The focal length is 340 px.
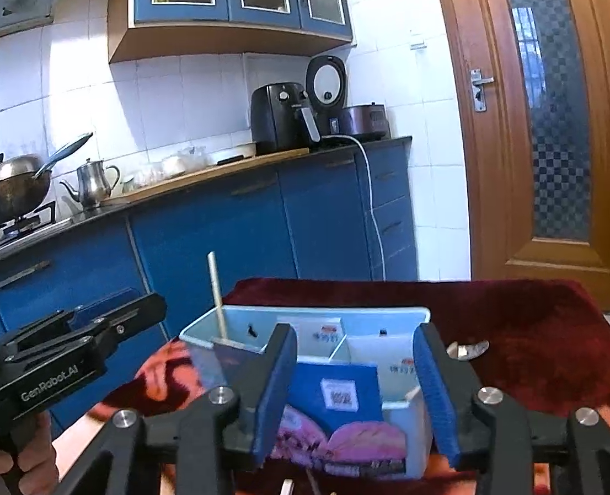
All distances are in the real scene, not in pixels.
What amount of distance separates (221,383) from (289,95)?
1.183 meters

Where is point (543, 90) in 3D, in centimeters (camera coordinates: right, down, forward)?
(88.4, -60.9, 94.7)

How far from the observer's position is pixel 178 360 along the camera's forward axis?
40.9 cm

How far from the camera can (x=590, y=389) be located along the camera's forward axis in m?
0.201

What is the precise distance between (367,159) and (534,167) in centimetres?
68.1

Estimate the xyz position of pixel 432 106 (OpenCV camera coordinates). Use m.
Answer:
(0.547, -0.627, 1.324)

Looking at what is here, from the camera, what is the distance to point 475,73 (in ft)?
3.634

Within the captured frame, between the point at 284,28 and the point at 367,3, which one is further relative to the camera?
the point at 367,3

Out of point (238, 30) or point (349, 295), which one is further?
point (238, 30)

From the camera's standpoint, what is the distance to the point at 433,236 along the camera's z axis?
155.4cm

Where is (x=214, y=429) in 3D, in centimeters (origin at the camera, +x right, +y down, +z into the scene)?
(-2.2, 4.1, 6.8)

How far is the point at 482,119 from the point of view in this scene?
3.817ft

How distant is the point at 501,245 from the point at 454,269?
29.4cm

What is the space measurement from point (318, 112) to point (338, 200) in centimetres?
50.8

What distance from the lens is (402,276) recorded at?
1.570 meters

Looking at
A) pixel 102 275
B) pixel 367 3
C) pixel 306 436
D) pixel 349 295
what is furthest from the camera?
pixel 367 3

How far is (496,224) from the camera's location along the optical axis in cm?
127.4

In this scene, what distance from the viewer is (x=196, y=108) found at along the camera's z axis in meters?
1.279

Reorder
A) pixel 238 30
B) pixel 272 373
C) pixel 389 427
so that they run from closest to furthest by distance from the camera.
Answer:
pixel 272 373, pixel 389 427, pixel 238 30

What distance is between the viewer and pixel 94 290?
2.152ft

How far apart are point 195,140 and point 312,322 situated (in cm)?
124.0

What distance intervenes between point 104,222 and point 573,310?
2.825 ft
